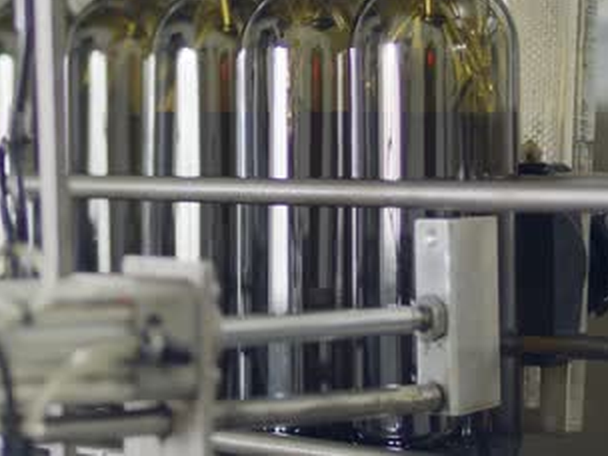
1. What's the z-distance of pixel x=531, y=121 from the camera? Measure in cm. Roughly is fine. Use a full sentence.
Pixel x=531, y=121 appears at a camera distance of 150 cm.
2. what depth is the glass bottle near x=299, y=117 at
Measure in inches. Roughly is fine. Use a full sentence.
Measured from the camera, the glass bottle near x=299, y=117 is 58 in away.
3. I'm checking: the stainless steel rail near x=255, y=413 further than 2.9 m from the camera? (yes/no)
No.
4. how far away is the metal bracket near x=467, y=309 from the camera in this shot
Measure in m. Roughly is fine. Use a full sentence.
Looking through the camera, the metal bracket near x=467, y=309 is about 1.34 m away.
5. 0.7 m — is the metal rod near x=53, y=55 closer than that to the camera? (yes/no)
No.
